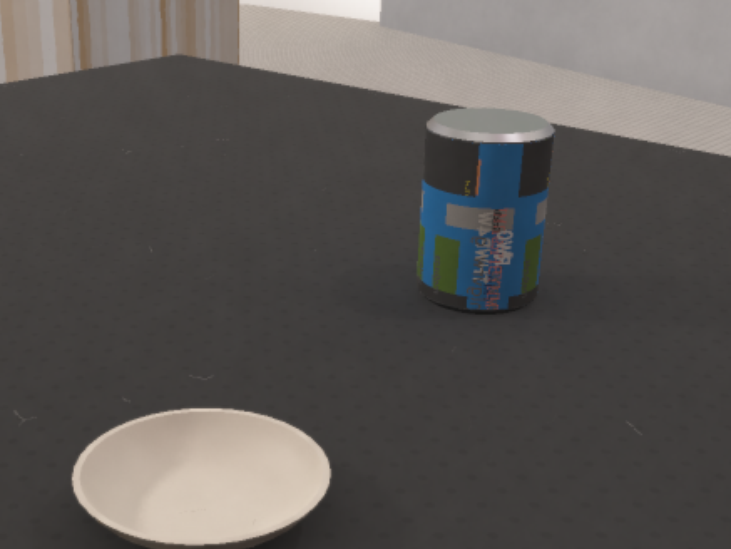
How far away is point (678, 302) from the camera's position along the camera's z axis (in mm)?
695

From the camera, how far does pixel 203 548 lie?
399 millimetres

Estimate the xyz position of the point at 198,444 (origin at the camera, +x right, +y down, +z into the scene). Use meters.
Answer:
(-0.075, 0.076, 0.486)

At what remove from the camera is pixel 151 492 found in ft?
1.499

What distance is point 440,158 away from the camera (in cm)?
64.0

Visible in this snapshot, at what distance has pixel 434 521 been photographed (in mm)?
457

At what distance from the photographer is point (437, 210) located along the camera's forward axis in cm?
65.1

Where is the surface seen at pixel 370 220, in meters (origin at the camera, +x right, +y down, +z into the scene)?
(0.003, -0.041, 0.825)

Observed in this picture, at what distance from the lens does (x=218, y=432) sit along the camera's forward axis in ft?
1.604

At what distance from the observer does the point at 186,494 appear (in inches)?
18.01

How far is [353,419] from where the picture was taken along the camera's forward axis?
0.535 meters
